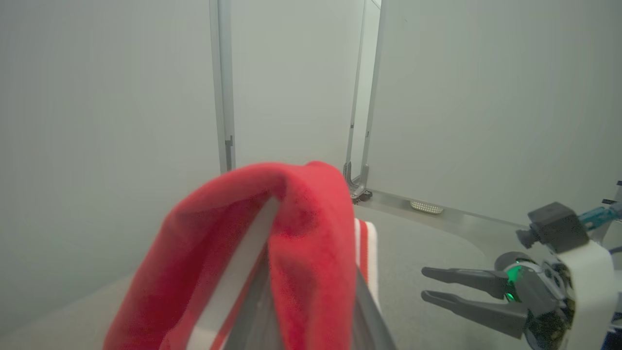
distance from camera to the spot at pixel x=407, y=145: 44.7 inches
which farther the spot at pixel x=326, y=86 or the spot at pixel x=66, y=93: the spot at pixel x=326, y=86
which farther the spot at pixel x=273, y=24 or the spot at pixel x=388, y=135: the spot at pixel x=388, y=135
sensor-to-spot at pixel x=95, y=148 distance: 19.0 inches
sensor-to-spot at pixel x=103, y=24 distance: 17.3 inches
